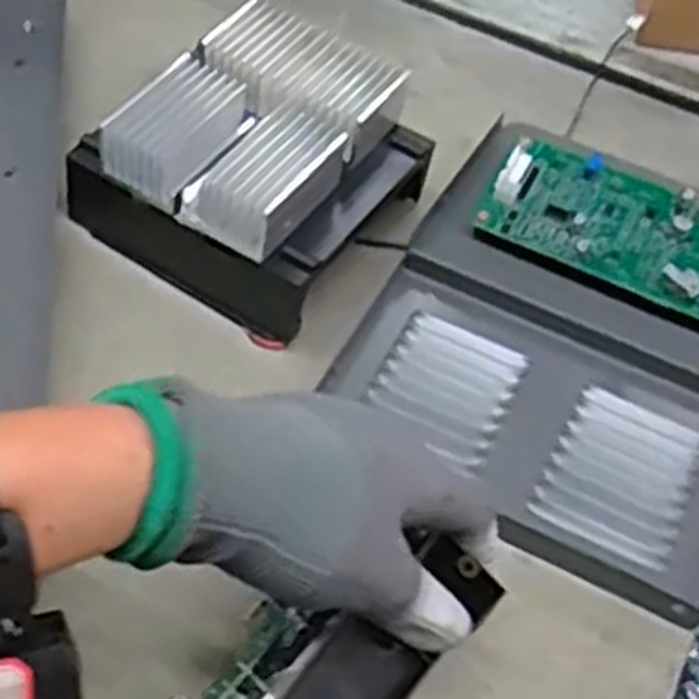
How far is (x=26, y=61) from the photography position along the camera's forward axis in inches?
22.39

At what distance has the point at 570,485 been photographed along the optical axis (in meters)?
0.480

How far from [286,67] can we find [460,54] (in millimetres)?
161

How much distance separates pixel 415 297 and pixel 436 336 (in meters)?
0.024

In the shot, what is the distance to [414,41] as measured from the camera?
2.146 ft

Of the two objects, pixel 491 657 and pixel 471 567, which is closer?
pixel 471 567

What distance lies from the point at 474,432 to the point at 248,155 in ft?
0.526

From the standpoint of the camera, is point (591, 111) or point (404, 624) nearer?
point (404, 624)

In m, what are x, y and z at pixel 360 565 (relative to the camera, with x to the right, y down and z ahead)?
(0.003, 0.064, 0.320)

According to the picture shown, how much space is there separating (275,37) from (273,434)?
288 millimetres

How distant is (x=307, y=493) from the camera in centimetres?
30.1

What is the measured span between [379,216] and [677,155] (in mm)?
182

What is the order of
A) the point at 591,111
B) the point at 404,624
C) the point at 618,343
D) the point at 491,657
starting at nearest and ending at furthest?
the point at 404,624 → the point at 491,657 → the point at 618,343 → the point at 591,111

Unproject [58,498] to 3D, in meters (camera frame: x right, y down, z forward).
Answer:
(-0.074, 0.038, 0.267)

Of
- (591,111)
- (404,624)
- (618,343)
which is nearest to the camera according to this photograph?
(404,624)

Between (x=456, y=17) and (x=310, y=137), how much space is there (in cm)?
21.0

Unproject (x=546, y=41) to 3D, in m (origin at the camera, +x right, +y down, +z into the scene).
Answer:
(0.111, -0.176, 0.666)

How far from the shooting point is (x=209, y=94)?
0.507 metres

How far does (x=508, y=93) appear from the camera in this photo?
25.22 inches

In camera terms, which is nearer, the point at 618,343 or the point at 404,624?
the point at 404,624

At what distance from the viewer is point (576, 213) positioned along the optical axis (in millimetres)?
540

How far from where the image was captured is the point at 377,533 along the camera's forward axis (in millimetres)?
322

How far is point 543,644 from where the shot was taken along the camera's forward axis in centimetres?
43.3
